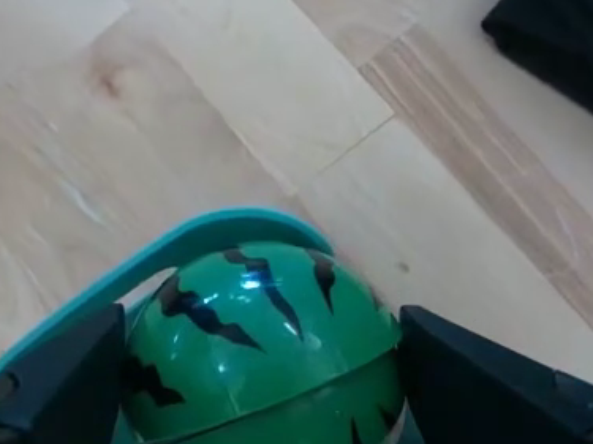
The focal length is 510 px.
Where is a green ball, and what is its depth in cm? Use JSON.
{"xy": [263, 398], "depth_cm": 7.8}
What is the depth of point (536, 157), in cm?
15.6
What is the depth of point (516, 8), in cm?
15.8
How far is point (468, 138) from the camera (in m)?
0.16
